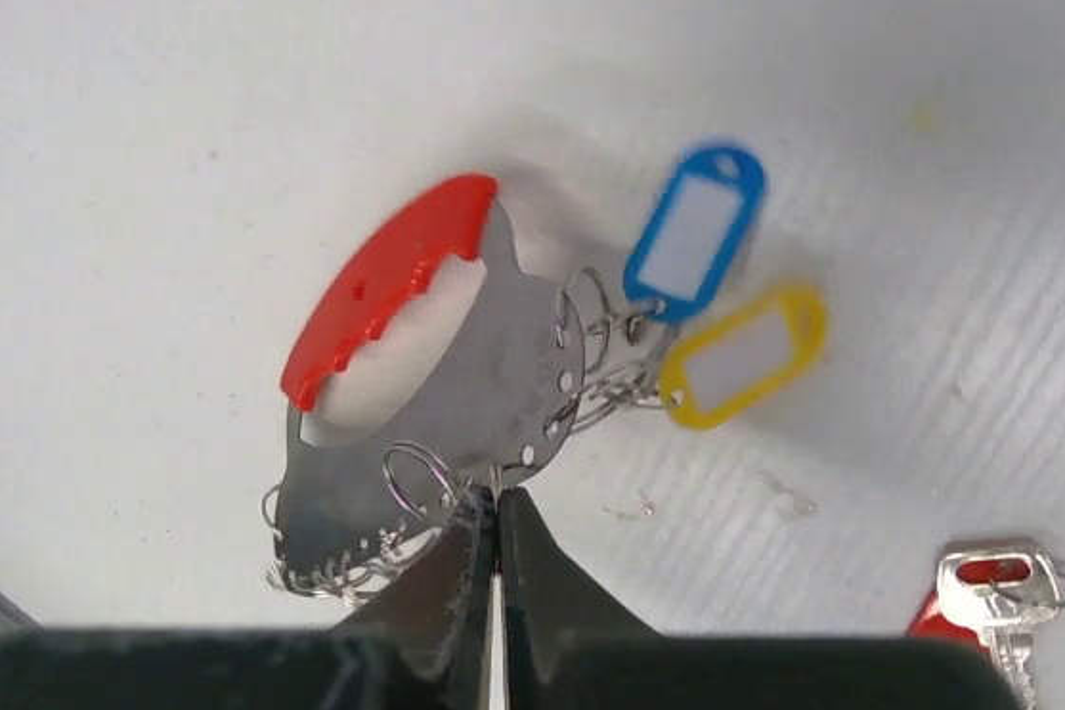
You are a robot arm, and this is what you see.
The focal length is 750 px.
the yellow-tagged key at 742,358 long side	1.8 inches
true width of the yellow-tagged key at 742,358	0.9 inches
the blue-tagged key at 700,224 to the yellow-tagged key at 742,358 straight line	1.4 inches
